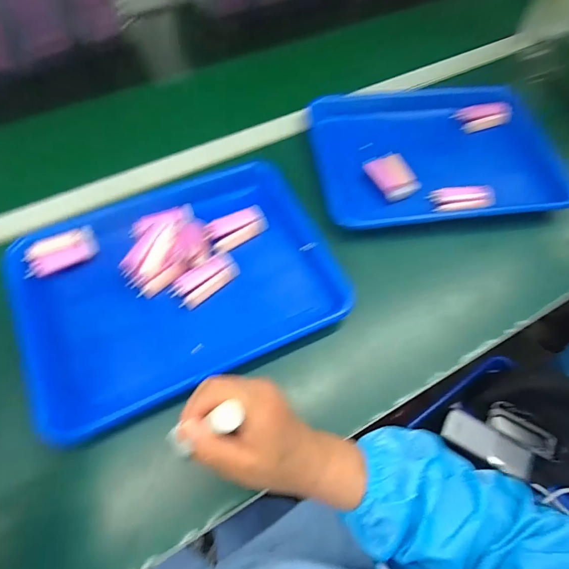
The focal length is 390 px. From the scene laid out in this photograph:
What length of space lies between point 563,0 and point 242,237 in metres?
0.727

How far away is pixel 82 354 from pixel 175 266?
130 mm

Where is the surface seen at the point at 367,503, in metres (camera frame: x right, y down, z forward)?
(0.068, 0.181, 0.322)

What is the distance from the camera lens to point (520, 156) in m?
0.547

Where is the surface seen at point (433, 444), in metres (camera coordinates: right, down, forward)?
(0.135, 0.145, 0.351)

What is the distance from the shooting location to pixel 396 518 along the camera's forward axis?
31.1cm

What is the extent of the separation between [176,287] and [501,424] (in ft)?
1.879

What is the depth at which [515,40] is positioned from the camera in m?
0.735

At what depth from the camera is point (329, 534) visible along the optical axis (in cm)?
44.7

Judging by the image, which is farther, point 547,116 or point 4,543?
point 547,116

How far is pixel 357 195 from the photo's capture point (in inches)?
20.11

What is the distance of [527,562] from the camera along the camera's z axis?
28.5 cm

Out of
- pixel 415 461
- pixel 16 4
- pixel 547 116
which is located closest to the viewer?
pixel 415 461

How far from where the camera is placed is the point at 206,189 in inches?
19.72

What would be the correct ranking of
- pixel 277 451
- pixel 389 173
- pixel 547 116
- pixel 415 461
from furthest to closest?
pixel 547 116
pixel 389 173
pixel 415 461
pixel 277 451

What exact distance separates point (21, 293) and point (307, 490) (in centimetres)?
35.6

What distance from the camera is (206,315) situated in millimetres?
433

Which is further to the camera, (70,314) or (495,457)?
(495,457)

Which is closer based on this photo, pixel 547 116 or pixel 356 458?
pixel 356 458

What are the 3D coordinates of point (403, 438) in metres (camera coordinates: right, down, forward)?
(0.112, 0.145, 0.365)

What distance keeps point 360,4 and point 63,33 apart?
61.9 centimetres

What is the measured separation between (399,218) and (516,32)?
1.826 feet

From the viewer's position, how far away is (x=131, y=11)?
69.7 cm
